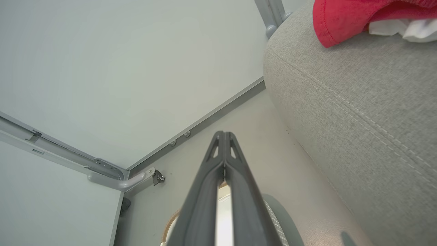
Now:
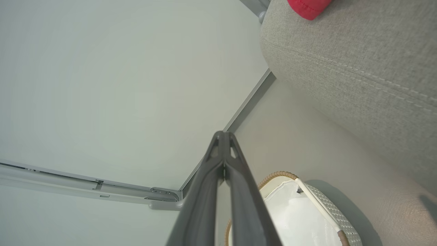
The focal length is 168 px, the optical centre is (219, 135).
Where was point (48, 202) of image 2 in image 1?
out of view
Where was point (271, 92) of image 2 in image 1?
[252, 103]
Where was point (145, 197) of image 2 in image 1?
[86, 166]
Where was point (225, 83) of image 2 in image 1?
[214, 78]
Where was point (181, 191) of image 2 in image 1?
[128, 171]
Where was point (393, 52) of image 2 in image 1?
[390, 101]
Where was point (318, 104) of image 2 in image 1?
[301, 126]
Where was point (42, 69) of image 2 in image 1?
out of view
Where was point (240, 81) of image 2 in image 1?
[228, 82]
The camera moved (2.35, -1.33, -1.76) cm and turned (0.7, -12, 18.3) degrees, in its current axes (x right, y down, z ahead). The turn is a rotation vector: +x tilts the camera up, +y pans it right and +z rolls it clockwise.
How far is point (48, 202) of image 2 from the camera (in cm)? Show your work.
In image 1: out of view, so can't triangulate
Depth ≈ 62.9 cm
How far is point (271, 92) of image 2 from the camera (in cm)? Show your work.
In image 1: (252, 103)
Lens distortion: small
Corrected for the turn = (252, 103) rotated by (-0.7, 12, -18.3) degrees = (277, 88)
Shift in x = 277 - 271 = 6 px, too small to triangulate
Depth ≈ 77.3 cm
